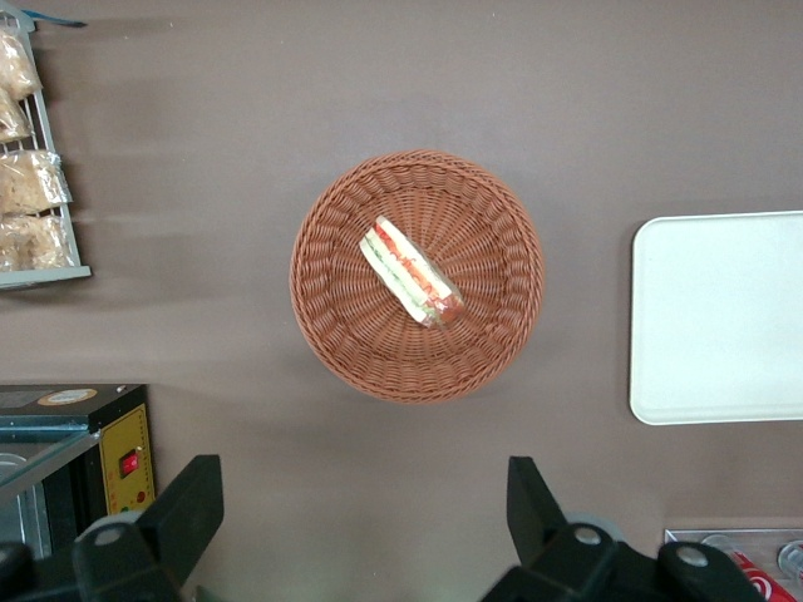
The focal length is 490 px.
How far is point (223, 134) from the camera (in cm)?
60.2
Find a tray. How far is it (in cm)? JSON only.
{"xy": [720, 319], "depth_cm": 61.2}
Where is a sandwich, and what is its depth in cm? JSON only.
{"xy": [410, 275], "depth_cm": 51.6}
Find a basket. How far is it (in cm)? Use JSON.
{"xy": [331, 340], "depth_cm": 60.3}
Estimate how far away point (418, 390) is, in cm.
59.4
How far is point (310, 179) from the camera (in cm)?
60.6
